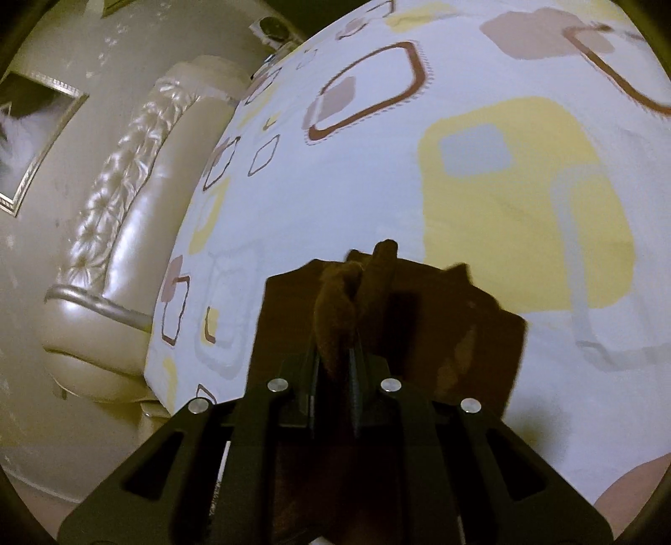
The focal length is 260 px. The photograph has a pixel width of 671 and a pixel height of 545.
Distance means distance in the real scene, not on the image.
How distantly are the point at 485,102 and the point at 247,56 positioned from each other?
2.221 m

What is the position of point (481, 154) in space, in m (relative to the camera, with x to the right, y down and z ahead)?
(0.144, -0.112, 0.206)

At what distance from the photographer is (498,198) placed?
0.186 metres

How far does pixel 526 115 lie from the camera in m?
0.175

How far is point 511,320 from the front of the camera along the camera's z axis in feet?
0.487

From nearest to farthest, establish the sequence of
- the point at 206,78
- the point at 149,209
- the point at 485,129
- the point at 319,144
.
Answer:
the point at 485,129, the point at 319,144, the point at 149,209, the point at 206,78

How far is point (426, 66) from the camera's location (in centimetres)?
29.5

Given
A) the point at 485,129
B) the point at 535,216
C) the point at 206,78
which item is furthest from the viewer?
the point at 206,78

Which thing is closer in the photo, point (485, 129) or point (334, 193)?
point (485, 129)

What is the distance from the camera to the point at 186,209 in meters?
1.013

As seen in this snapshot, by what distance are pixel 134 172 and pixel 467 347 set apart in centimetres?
138.6

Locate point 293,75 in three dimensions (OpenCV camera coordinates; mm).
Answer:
(-159, -732, 770)

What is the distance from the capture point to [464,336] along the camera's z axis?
16.1 cm

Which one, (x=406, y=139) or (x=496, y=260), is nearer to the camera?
(x=496, y=260)

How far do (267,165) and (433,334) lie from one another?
51.6 centimetres

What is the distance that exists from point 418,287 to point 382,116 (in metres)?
0.268

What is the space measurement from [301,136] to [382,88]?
195 mm

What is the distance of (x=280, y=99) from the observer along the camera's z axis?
72.4cm

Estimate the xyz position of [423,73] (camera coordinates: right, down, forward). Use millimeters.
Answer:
(135, -298, 295)

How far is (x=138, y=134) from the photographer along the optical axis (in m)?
0.910

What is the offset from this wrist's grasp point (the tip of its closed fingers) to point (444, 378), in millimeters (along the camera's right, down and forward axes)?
(74, 39, 25)

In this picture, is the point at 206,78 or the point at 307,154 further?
the point at 206,78

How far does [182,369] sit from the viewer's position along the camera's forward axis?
0.521 metres

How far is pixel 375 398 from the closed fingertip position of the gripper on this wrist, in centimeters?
5.5

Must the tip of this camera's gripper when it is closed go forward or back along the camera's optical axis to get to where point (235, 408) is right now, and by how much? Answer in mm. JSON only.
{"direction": "back", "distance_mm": 62}

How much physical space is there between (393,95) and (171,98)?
142.1 cm

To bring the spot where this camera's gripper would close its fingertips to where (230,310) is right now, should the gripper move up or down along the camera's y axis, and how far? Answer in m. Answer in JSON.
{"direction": "down", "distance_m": 0.039}
